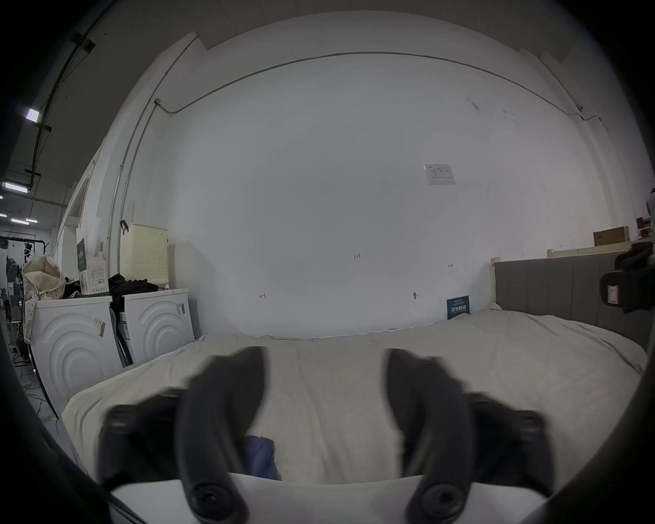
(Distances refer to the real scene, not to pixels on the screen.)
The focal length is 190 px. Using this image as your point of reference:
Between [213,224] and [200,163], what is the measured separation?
67.6cm

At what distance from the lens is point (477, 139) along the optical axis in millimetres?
1087

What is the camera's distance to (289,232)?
1244 mm

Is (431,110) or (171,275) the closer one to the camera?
(431,110)

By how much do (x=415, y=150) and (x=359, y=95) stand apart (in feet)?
2.33

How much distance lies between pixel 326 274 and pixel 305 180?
648 millimetres

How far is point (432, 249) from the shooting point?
112.5 cm

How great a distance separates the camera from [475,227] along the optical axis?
3.558 feet

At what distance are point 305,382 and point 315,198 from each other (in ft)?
3.47

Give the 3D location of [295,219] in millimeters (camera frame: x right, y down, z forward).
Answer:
(-212, -285, 1243)

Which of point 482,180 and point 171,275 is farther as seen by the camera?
point 171,275

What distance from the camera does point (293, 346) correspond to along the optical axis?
0.94 m

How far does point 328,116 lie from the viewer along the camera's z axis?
1.25 metres

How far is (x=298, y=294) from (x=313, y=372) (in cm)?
62.6

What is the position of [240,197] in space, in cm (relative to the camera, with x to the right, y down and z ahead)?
(-65.1, -48.8, 130.7)

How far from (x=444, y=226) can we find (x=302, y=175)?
1.01m

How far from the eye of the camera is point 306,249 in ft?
4.02

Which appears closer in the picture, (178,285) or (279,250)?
(279,250)

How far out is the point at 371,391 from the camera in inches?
18.97

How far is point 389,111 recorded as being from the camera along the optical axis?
46.84 inches

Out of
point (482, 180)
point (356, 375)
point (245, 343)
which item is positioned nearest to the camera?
point (356, 375)

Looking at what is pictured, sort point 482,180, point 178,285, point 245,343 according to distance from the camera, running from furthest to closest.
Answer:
point 178,285, point 482,180, point 245,343

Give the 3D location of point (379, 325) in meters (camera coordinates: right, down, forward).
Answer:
(0.321, 0.392, 1.142)
